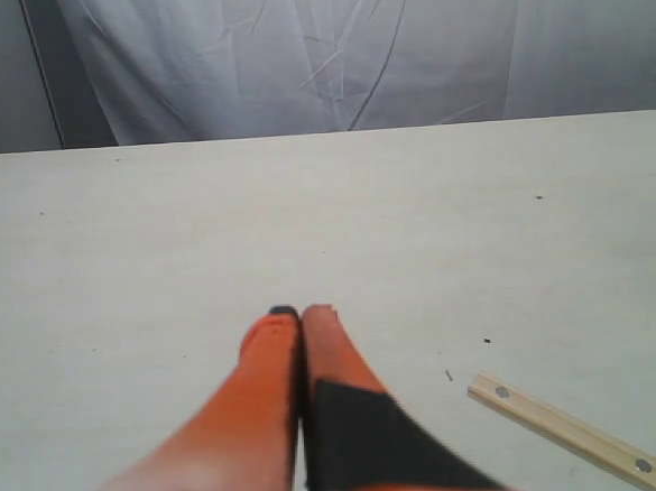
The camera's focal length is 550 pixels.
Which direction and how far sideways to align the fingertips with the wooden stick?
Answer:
162 millimetres to the right
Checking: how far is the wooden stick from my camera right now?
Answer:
303 millimetres
